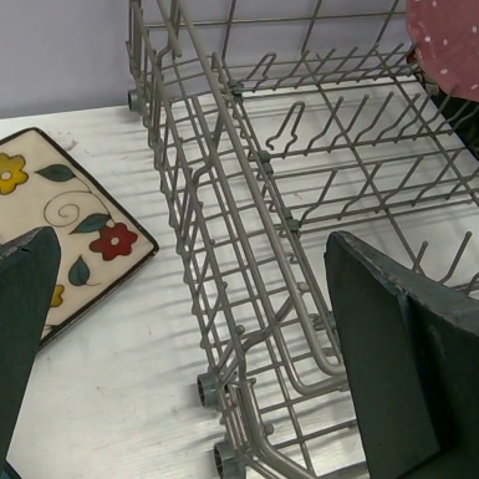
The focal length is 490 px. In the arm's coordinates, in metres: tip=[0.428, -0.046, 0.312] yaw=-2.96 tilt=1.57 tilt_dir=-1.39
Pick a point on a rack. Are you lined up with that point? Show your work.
Rack: pixel (300, 139)
Where the gripper would land if lowered straight down: (153, 448)
Offset right in the picture ≈ 0.147 m
Offset up in the picture ≈ 0.324 m
Picture right, in the arm's axes = (cos(yaw), sin(yaw)) = (cos(-2.96), sin(-2.96)) = (-0.984, -0.181)
Picture up, in the arm's axes = (-sin(yaw), cos(yaw)) = (0.181, -0.984)
Move = offset right × picture right + offset up × picture up = 0.147 × (-0.984, -0.181) + 0.324 × (0.181, -0.984) = (-0.086, -0.345) m
Goal = tip + move = (0.428, -0.046) + (-0.086, -0.345) = (0.342, -0.391) m
Length of the move = √((-0.086)² + (-0.345)²) = 0.356 m
Lined up (within 0.02 m)? 0.356 ≥ 0.02, so no
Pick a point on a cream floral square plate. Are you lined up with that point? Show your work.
Cream floral square plate: pixel (21, 186)
Where the gripper would land if lowered straight down: (153, 448)
Offset right in the picture ≈ -0.152 m
Offset up in the picture ≈ 0.234 m
Picture right, in the arm's axes = (cos(yaw), sin(yaw)) = (cos(-2.96), sin(-2.96)) = (-0.984, -0.181)
Picture up, in the arm's axes = (-sin(yaw), cos(yaw)) = (0.181, -0.984)
Move = offset right × picture right + offset up × picture up = -0.152 × (-0.984, -0.181) + 0.234 × (0.181, -0.984) = (0.192, -0.203) m
Goal = tip + move = (0.428, -0.046) + (0.192, -0.203) = (0.620, -0.249) m
Length of the move = √(0.192² + (-0.203)²) = 0.279 m
Lined up (within 0.02 m)? 0.279 ≥ 0.02, so no
